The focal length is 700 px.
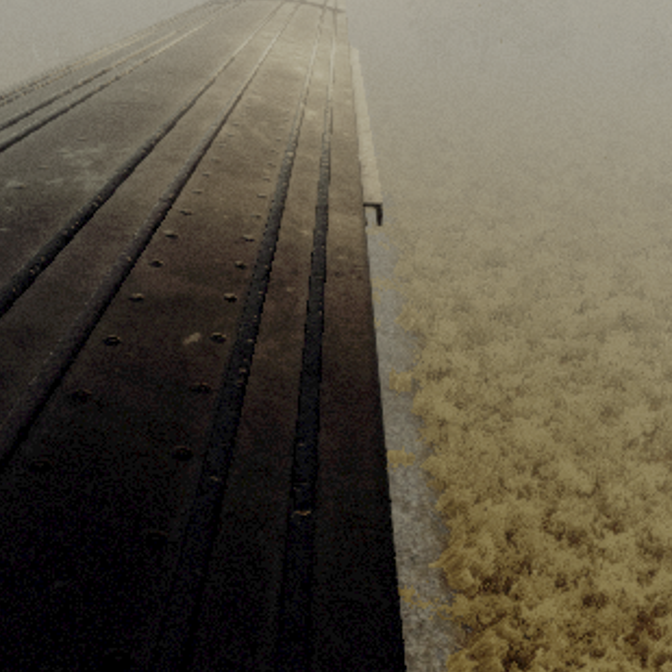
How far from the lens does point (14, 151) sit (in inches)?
170

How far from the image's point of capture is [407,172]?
23537mm

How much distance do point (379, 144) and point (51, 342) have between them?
26.0 m

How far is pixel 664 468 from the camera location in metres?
9.80

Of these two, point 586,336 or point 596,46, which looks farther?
point 596,46

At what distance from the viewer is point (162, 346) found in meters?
2.39

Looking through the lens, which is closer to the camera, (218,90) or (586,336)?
(218,90)

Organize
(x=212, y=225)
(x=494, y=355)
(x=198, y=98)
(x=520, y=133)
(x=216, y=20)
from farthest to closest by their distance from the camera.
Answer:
1. (x=520, y=133)
2. (x=494, y=355)
3. (x=216, y=20)
4. (x=198, y=98)
5. (x=212, y=225)

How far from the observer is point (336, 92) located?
24.1ft

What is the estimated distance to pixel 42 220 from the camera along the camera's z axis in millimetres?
3238

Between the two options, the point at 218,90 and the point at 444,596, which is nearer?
the point at 218,90

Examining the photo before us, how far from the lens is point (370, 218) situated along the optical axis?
63.8 feet

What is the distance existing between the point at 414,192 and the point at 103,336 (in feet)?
65.7

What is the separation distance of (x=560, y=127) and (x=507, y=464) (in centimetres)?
2460

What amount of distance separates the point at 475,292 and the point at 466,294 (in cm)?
78

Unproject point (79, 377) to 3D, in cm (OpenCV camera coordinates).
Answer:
(-78, 14, 216)

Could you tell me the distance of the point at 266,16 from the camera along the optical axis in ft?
40.8

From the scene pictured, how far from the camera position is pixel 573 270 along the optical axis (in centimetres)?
1692

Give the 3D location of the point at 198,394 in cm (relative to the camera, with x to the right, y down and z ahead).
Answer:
(-42, 19, 218)

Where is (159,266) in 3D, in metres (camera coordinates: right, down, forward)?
(-0.72, -0.27, 2.96)

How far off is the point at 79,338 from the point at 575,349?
12.4 meters

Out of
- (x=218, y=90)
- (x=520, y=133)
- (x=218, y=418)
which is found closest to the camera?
(x=218, y=418)
